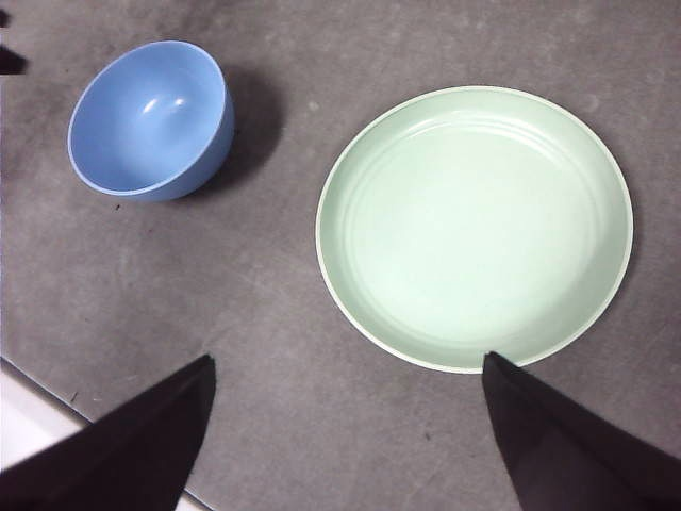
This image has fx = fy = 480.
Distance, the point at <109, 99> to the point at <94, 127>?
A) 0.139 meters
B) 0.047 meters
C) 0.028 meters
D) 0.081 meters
C)

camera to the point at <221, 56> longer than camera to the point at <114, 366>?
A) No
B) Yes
B)

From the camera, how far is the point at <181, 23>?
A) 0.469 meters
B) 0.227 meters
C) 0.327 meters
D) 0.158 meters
A)

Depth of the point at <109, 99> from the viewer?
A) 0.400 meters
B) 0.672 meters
A)

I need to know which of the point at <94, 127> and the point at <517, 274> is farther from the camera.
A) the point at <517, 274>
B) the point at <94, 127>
B)

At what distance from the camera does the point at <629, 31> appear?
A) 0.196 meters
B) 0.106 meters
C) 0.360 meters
C)

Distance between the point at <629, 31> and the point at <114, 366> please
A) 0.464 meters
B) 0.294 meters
A)

